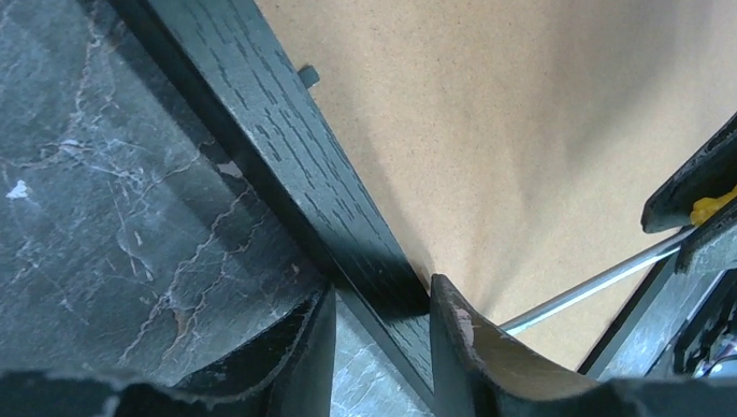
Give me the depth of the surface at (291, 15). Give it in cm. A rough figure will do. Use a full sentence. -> Seen from the camera, the surface at (291, 15) lies at a depth of 11 cm.
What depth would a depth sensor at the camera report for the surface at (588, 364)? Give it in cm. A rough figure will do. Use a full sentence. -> The distance from the camera to the surface at (588, 364) is 29 cm.
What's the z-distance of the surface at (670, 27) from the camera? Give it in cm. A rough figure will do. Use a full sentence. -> Along the camera's viewing axis, the surface at (670, 27) is 23 cm out.
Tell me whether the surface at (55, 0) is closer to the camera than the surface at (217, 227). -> Yes
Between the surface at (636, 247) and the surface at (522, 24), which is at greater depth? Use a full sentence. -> From the camera's viewpoint, the farther of the surface at (636, 247) and the surface at (522, 24) is the surface at (636, 247).
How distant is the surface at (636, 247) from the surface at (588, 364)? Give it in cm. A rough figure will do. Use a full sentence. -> The surface at (636, 247) lies at a distance from the surface at (588, 364) of about 8 cm.
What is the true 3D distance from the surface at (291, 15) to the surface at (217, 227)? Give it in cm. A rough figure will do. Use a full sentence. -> Taking depth into account, the surface at (291, 15) and the surface at (217, 227) are 6 cm apart.
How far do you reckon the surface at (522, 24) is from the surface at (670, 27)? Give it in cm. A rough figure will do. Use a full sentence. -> The vector from the surface at (522, 24) to the surface at (670, 27) has a length of 12 cm.
